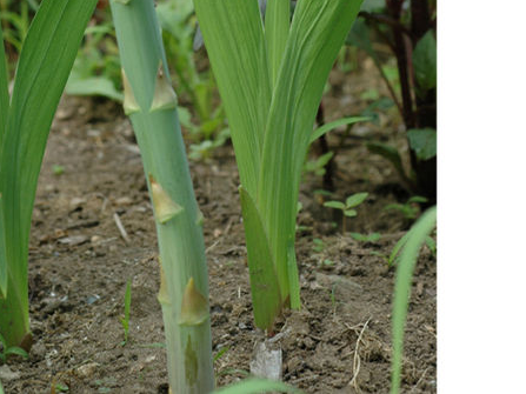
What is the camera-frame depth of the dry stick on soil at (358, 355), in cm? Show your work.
Opposite edges: (369, 317), (358, 393)
Physical size across the view ~ 3.1 cm
Size in the image = sqrt((369 - 358)**2 + (393 - 317)**2) = 77 px
Focal length ~ 2300 px
Depth = focal length * physical size / size in the image = 2300 * 3.1 / 77 = 92.6 cm
